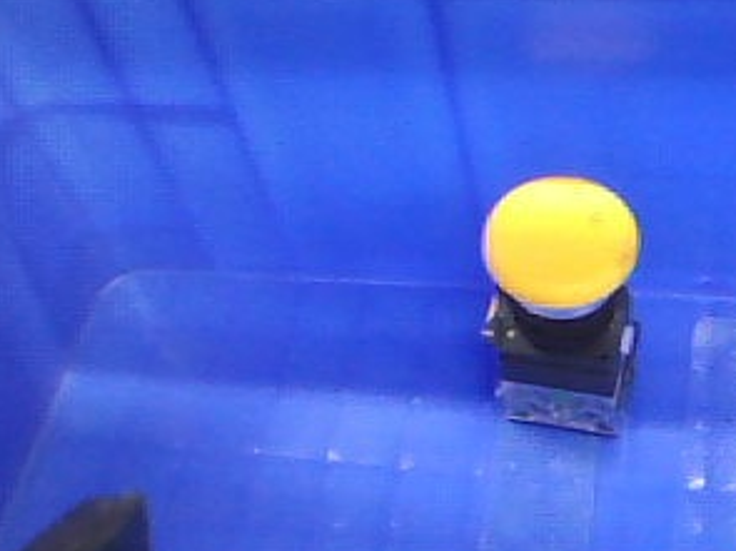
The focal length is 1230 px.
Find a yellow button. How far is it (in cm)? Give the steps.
Position in the image: (557, 238)
Endpoints: (485, 246), (639, 246)
Apparent span = 639 - 485 = 154 px
Actual span: about 3.8 cm
Depth = focal length * actual span / apparent span = 1230 * 3.8 / 154 = 30.4 cm
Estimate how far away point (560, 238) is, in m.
0.30
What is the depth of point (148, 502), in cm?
35.7
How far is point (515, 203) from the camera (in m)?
0.31
